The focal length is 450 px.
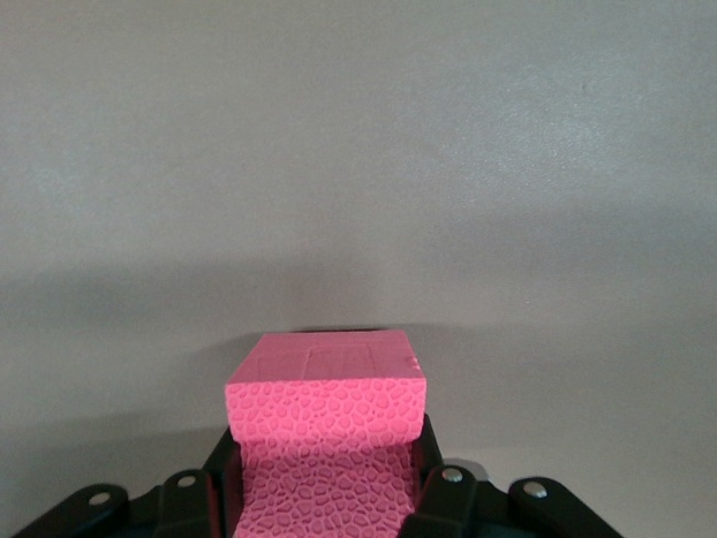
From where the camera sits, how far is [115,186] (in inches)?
7.80

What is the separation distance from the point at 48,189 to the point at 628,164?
26.2cm

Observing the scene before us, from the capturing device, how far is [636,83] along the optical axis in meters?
0.198

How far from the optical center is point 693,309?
0.213 meters

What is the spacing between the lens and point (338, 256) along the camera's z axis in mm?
205

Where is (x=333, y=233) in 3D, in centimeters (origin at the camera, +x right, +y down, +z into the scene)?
(-1.1, -1.6, 20.3)

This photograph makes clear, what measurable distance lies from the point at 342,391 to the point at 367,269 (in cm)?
8.5

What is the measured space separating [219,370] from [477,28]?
19.4 cm

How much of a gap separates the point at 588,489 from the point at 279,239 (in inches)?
7.84

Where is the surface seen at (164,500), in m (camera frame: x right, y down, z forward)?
(-0.046, 0.055, 0.105)

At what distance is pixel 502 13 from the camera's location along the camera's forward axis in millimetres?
193

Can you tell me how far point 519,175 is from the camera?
202 mm

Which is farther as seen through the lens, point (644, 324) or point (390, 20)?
point (644, 324)

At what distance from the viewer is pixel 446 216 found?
0.668ft

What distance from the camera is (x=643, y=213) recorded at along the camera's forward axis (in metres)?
0.206

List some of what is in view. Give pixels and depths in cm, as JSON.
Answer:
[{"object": "red block", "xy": [326, 437], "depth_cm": 13.2}]

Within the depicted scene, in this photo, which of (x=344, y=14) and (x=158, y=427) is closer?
(x=344, y=14)
